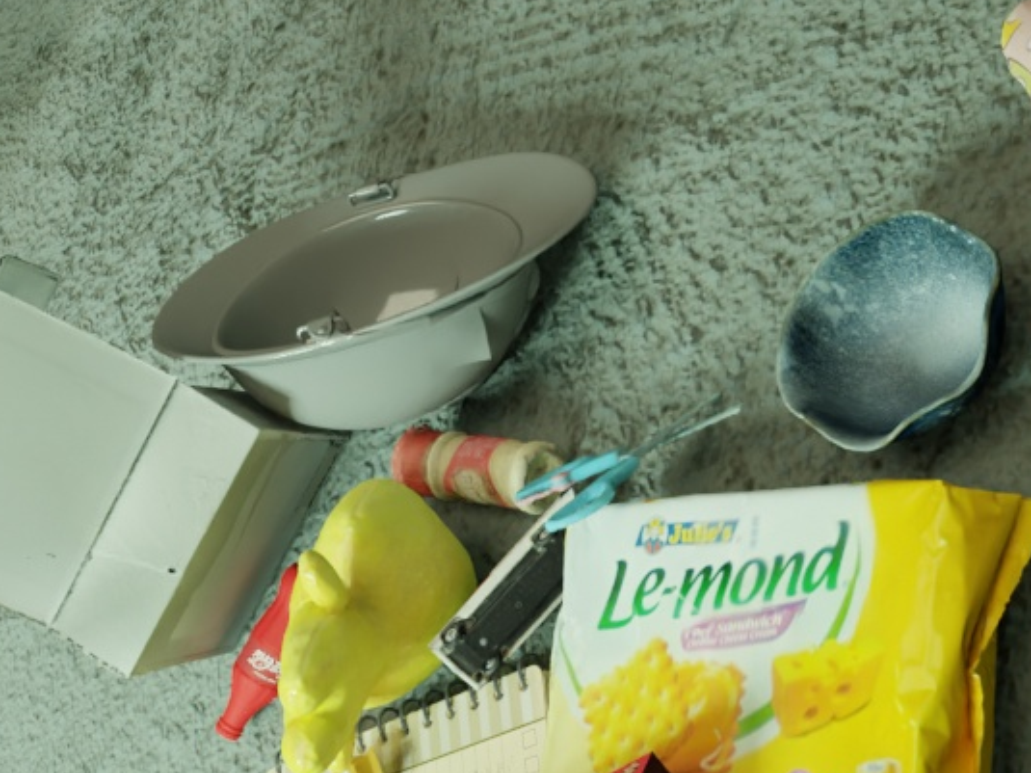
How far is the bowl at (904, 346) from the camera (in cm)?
79.8
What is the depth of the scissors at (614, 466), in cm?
88.1
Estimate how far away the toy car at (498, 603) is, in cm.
93.6
